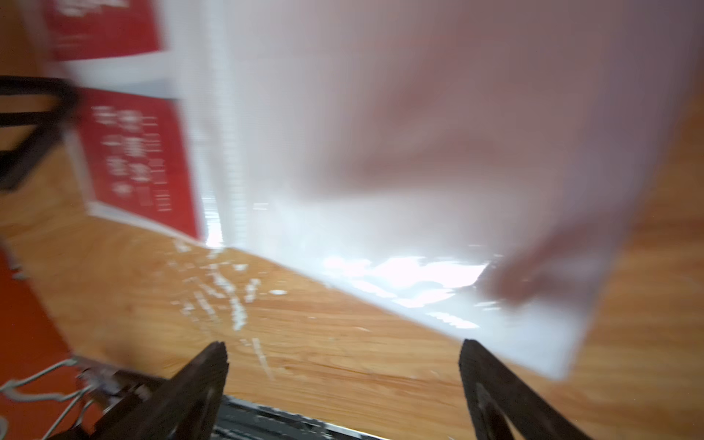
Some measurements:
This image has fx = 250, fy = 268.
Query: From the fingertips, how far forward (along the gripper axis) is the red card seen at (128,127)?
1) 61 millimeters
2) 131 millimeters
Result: 2) 131 millimeters
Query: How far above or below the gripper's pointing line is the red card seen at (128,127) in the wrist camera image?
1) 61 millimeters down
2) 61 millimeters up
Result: 2) 61 millimeters up
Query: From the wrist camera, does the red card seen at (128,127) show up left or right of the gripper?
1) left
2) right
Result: 1) left
